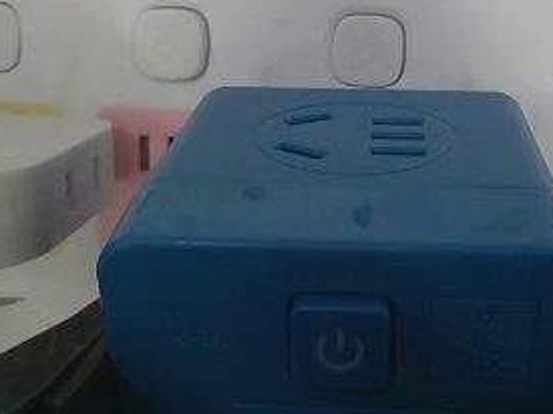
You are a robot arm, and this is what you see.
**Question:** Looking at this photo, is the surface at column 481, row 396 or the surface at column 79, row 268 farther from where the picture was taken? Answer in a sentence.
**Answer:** The surface at column 79, row 268 is the farther one.

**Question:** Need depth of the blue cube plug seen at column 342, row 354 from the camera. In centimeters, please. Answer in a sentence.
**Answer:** Its depth is about 9.4 cm.

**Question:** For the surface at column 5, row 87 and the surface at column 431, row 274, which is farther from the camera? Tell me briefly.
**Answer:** Probably the surface at column 5, row 87.

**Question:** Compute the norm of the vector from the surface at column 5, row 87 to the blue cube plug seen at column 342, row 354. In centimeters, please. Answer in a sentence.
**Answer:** They're about 11.6 cm apart.

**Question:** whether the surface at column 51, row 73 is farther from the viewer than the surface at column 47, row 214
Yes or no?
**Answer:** Yes

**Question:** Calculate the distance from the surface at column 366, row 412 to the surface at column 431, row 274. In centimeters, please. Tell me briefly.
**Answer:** About 2.0 cm, straight-line.

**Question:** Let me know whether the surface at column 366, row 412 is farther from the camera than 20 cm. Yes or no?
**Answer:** No

